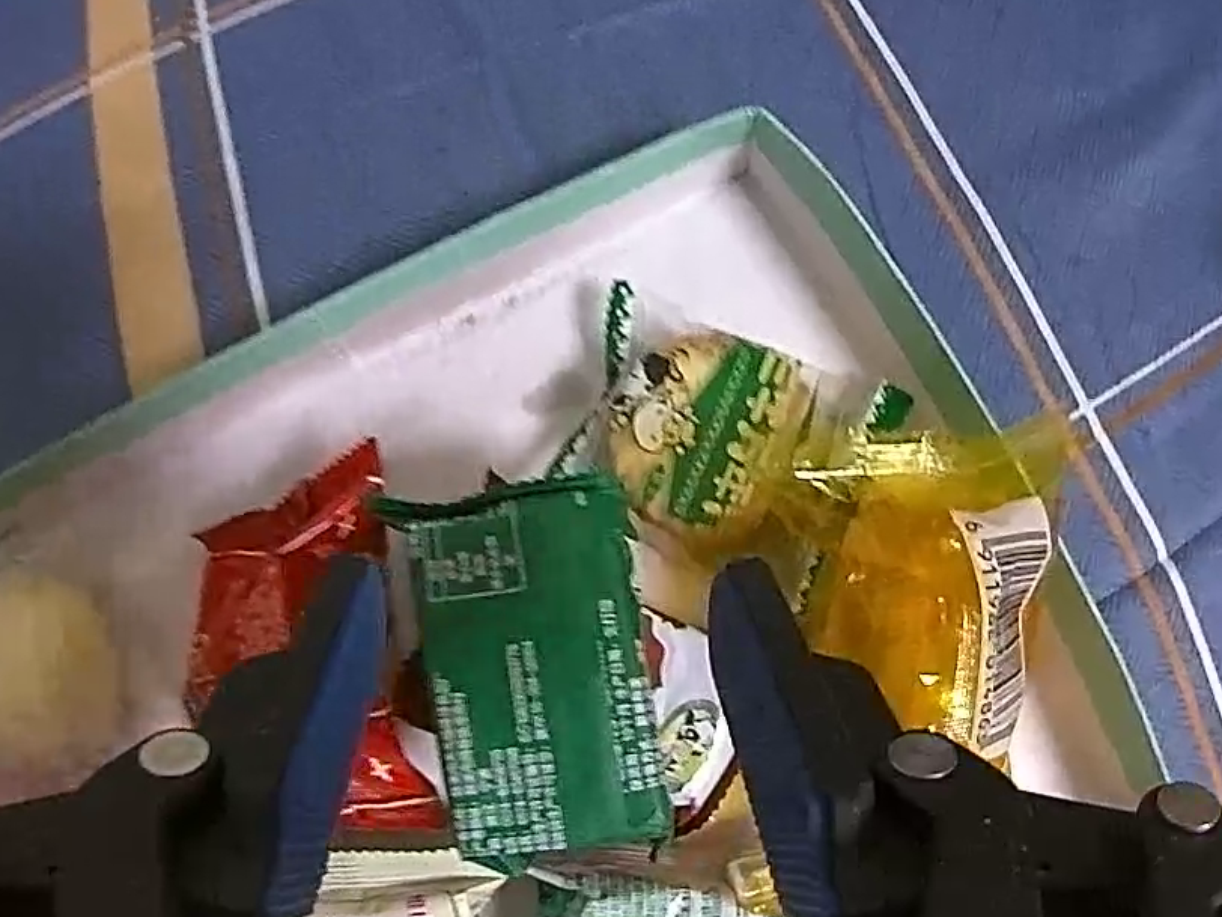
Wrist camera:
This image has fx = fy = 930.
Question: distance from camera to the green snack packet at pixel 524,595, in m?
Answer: Around 0.170 metres

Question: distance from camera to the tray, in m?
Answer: Around 0.243 metres

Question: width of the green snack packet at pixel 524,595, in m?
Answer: Around 0.040 metres

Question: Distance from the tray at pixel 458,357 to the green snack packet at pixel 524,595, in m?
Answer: Around 0.087 metres

